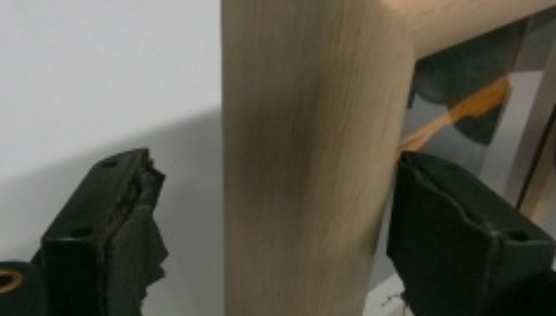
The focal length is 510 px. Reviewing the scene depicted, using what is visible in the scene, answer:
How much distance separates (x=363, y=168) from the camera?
0.080 meters

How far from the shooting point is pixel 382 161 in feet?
0.258

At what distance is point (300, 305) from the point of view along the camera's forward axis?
0.340 feet

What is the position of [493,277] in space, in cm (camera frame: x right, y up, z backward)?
(3.0, -1.7, -7.5)

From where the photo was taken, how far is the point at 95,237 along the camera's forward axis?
2.75 inches

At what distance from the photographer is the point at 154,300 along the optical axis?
15.5cm

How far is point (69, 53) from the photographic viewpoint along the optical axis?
20.9 cm

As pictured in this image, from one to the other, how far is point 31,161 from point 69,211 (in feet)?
0.355

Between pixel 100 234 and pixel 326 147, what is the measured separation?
3.8 cm

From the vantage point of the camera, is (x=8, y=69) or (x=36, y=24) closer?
(x=8, y=69)

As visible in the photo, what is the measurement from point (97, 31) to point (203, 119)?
0.065 meters

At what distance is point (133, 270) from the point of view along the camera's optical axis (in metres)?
0.082

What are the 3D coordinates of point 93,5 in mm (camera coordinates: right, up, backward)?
(-86, 71, -232)

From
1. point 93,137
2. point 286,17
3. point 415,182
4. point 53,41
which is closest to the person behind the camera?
point 286,17

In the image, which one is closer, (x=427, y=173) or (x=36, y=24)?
(x=427, y=173)

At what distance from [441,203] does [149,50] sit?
0.172 m

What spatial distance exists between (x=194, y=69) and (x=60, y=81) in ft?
0.189

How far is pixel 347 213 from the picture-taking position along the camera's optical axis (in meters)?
0.086

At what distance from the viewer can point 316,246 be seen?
3.63 inches

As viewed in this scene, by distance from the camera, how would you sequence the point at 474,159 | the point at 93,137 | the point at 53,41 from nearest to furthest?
the point at 474,159 → the point at 93,137 → the point at 53,41

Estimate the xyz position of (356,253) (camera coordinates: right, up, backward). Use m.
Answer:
(0.013, -0.016, -0.086)

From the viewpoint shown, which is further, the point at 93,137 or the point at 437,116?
the point at 93,137

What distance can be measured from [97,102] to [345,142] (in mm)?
141
